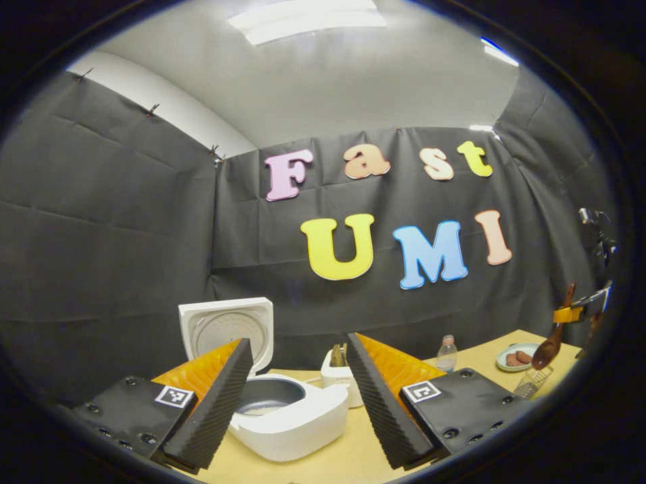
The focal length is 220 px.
Between pixel column 460, row 178 and pixel column 142, row 298, which is at greater depth?
Answer: pixel column 460, row 178
Of pixel column 191, row 126 and pixel column 327, row 251, which is a longer way from the camera?
Answer: pixel column 191, row 126
Tell me the distance from the viewpoint to pixel column 432, row 304. Give it in inches. Roughly is fine.
Answer: 33
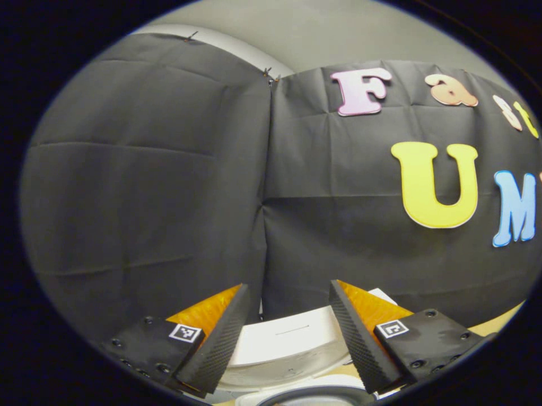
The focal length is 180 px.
Between pixel column 310, row 159 and pixel column 258, row 79, which is at greater depth?
Answer: pixel column 258, row 79
Tell me the distance from the viewpoint to pixel column 210, row 226. Give it in inches. Roughly is fine.
Answer: 25
